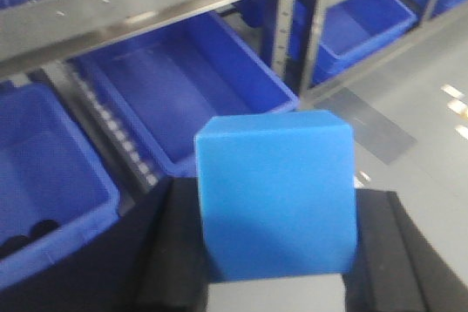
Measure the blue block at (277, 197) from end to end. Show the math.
Physical size ~ 4.0 cm
Edges: (272, 115), (282, 276)
Apparent size = sqrt((282 - 272)**2 + (276 - 115)**2) = 161 px
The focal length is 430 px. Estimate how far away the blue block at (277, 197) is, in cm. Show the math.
Depth = focal length * physical size / apparent size = 430 * 4.0 / 161 = 10.7 cm
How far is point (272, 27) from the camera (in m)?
0.95
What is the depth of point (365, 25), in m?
1.43
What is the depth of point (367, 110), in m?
1.69
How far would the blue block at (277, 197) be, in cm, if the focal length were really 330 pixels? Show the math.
Depth = focal length * physical size / apparent size = 330 * 4.0 / 161 = 8.2 cm
